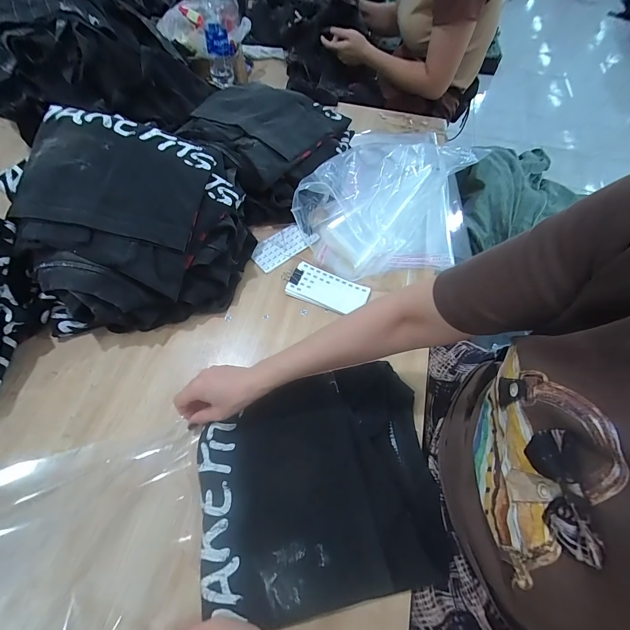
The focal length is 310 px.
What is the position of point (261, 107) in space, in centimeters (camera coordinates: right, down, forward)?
(-11.6, -45.3, 68.0)

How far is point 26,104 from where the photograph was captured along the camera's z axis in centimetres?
60.7

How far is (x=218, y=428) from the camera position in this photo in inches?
17.03

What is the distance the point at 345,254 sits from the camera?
587 millimetres

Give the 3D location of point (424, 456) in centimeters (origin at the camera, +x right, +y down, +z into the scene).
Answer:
(15.2, 19.7, 43.3)

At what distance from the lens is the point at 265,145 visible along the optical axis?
609 millimetres

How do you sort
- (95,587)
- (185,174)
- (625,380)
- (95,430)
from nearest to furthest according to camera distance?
1. (625,380)
2. (95,587)
3. (95,430)
4. (185,174)

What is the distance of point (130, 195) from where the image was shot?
1.489ft

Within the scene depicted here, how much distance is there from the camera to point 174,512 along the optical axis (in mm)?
388

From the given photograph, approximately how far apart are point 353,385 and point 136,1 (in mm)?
1398

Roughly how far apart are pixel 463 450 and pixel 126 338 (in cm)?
52.3

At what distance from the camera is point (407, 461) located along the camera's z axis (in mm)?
430

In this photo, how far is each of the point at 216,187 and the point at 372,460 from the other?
487 millimetres

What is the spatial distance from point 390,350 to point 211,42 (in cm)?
94.5

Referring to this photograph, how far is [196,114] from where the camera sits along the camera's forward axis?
2.176 ft

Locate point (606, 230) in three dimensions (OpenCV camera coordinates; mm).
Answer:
(175, -51, 187)

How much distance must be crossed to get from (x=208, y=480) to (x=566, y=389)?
0.395 metres

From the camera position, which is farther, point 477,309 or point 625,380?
point 477,309

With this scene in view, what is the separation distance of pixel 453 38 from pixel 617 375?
894mm

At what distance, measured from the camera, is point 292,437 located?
0.441 metres

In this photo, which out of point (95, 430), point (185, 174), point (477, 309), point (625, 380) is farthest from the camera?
point (185, 174)

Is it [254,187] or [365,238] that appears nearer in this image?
[365,238]

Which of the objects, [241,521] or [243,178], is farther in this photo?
[243,178]
